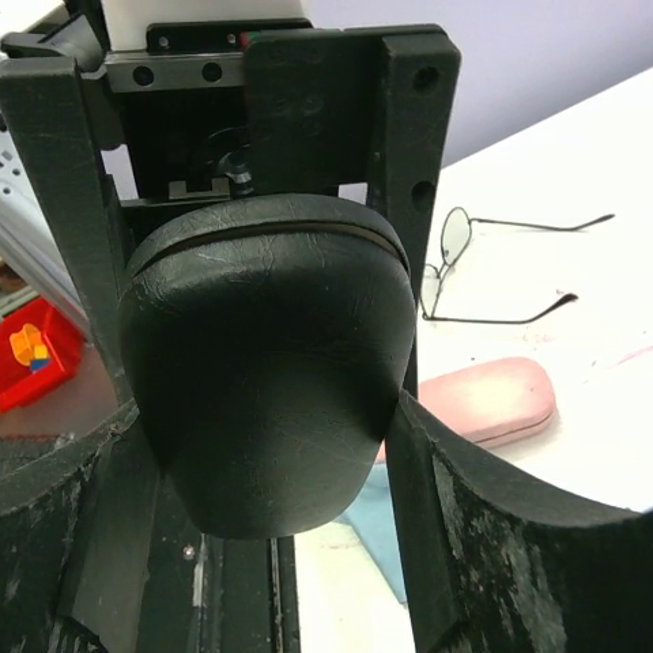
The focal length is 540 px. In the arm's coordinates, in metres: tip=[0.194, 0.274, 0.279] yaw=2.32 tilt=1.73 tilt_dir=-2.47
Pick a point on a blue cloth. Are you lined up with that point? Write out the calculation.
Blue cloth: at (369, 516)
Where the gripper would land if it went straight down: below the image
Offset right in the image ≈ -0.061 m
Offset up in the image ≈ 0.115 m
Image right, in the arm's axes = (cos(yaw), sin(yaw)) = (cos(2.32), sin(2.32)) = (-0.681, 0.732)
Image up, in the arm's axes = (-sin(yaw), cos(yaw)) = (-0.732, -0.681)
Move = offset right × image right + offset up × image up = -0.061 × (-0.681, 0.732) + 0.115 × (-0.732, -0.681) = (-0.043, -0.123) m
New position = tip + move = (0.194, 0.274) + (-0.043, -0.123) = (0.151, 0.151) m
Distance to move = √((-0.043)² + (-0.123)²) = 0.130 m
Lined up (within 0.02 m)? 0.130 ≥ 0.02, so no
